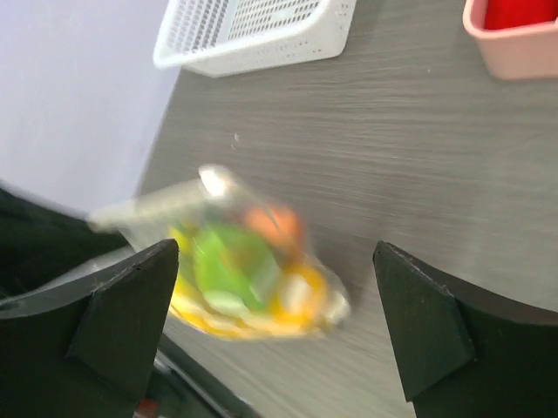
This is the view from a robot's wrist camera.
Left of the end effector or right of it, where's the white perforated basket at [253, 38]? left
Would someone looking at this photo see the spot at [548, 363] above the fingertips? No.
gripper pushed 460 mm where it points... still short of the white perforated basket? No.
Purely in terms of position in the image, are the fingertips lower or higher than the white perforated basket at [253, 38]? Lower.
